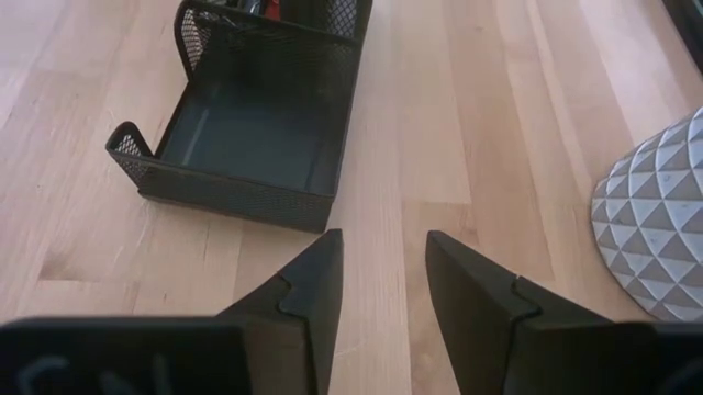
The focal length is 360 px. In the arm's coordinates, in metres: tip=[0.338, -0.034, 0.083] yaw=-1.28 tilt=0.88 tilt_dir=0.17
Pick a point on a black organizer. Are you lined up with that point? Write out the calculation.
Black organizer: pixel (245, 160)
Spot straight below the gripper: (345, 313)
Offset right in the picture ≈ -0.063 m
Offset up in the picture ≈ 0.085 m
Picture right, in the arm's axes = (cos(yaw), sin(yaw)) = (cos(-1.28), sin(-1.28)) = (0.287, -0.958)
Picture up, in the arm's axes = (-sin(yaw), cos(yaw)) = (0.958, 0.287)
Move = offset right * picture right + offset up * picture up = -0.063 * (0.287, -0.958) + 0.085 * (0.958, 0.287) = (0.063, 0.085) m
Goal = tip + move = (0.338, -0.034) + (0.063, 0.085) = (0.401, 0.051) m
Distance to move = sqrt(0.063^2 + 0.085^2) = 0.106 m
Lined up (within 0.02 m)? 0.106 >= 0.02, so no
